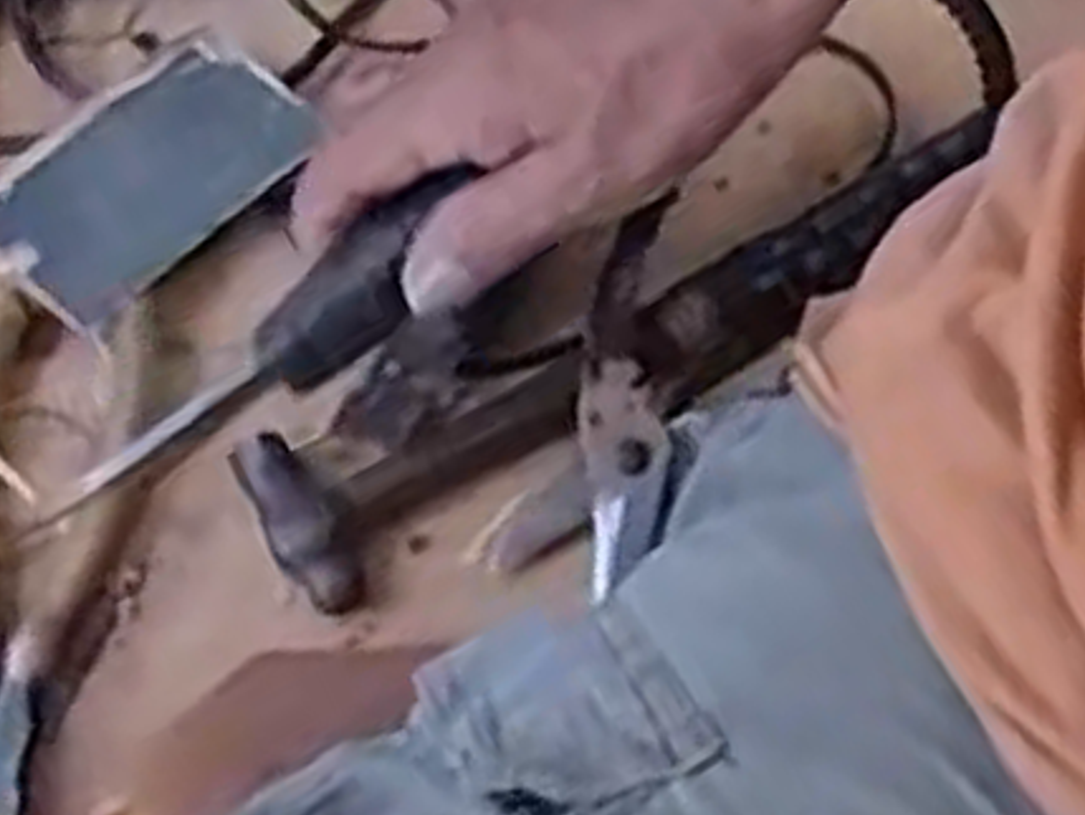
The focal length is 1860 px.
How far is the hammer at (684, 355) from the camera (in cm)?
53.6
